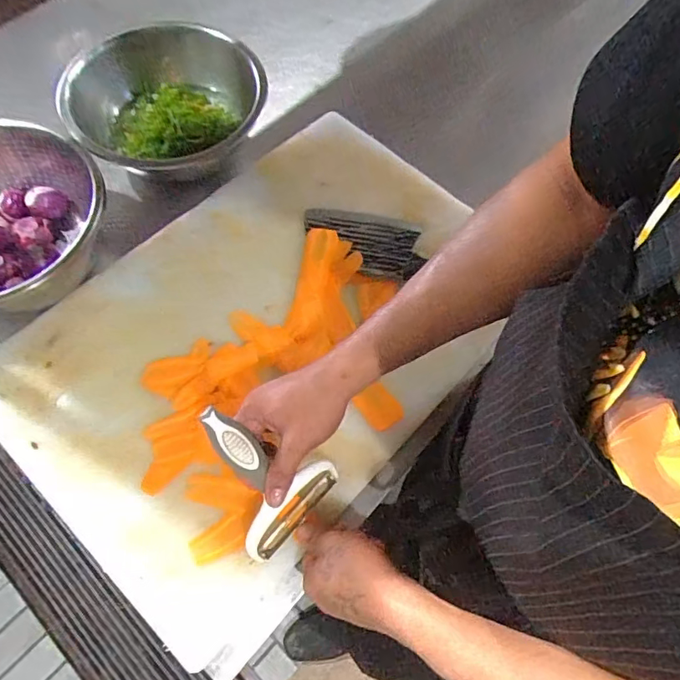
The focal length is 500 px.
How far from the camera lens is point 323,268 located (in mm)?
620

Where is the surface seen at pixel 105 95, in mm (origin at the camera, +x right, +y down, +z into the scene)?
(-306, -319, 650)

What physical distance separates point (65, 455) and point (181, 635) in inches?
8.45

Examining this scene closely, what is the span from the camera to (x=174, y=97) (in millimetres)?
697

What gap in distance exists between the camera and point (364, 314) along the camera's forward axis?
60.2cm

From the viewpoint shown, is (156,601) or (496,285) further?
(156,601)

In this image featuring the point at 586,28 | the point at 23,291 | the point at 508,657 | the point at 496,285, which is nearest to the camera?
the point at 508,657

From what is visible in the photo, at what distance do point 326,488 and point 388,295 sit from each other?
0.799ft

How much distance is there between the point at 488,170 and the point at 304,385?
1436mm

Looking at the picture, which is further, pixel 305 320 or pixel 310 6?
pixel 310 6

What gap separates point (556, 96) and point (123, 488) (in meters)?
1.62

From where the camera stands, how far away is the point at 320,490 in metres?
0.50

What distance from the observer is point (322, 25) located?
99.4 centimetres

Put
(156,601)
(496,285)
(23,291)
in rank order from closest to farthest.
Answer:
(496,285), (156,601), (23,291)

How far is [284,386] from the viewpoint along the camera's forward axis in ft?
1.48

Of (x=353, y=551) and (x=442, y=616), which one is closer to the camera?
(x=442, y=616)

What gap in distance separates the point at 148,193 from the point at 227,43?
0.771 feet

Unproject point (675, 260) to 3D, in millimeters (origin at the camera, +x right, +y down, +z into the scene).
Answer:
(142, -34, 211)

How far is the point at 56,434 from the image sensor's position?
521 millimetres

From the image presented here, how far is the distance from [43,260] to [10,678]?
41.93 inches

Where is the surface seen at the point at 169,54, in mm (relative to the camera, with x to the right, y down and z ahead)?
(-238, -398, 695)

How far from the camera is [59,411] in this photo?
533mm

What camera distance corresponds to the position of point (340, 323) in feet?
1.94
